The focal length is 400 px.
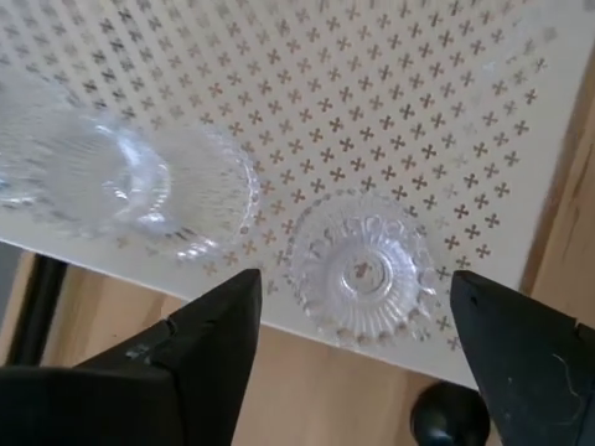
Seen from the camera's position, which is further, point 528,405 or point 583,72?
point 583,72

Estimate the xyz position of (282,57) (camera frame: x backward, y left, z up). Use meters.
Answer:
(-0.189, 0.007, 0.077)

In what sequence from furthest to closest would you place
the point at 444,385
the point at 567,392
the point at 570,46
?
the point at 444,385
the point at 570,46
the point at 567,392

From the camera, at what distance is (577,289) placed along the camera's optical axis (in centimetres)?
33.1

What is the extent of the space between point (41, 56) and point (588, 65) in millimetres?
256

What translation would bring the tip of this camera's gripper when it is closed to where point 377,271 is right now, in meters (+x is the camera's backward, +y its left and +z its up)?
(-0.080, -0.021, -0.003)

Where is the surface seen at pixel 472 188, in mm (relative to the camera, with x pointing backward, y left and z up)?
(-183, -82, 16)

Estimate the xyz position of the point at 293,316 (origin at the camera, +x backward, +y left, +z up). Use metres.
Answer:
(-0.193, 0.002, -0.045)

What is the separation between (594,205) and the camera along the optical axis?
1.072ft

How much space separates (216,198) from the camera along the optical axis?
194 mm

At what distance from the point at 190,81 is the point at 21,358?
0.320 m

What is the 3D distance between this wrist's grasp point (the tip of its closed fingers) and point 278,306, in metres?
0.092

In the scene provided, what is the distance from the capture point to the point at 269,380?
362 mm

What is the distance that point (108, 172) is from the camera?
199mm

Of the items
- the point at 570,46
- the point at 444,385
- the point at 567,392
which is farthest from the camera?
the point at 444,385

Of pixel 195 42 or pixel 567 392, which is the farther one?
pixel 195 42

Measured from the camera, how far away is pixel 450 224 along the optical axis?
0.604ft

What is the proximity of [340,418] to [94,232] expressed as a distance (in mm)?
269

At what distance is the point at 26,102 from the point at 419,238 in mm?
194

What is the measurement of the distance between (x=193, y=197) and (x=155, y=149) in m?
0.029

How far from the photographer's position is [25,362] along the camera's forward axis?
0.366 meters

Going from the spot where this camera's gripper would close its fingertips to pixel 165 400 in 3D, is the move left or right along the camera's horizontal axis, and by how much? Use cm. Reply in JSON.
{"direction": "left", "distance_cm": 3.5}

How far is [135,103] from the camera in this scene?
195 mm

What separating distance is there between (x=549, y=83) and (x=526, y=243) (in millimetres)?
75

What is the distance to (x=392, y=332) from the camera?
18.8 cm

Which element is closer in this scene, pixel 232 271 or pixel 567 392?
pixel 567 392

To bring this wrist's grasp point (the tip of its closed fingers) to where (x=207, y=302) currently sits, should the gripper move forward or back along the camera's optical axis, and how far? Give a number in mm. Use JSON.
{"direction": "back", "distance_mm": 24}
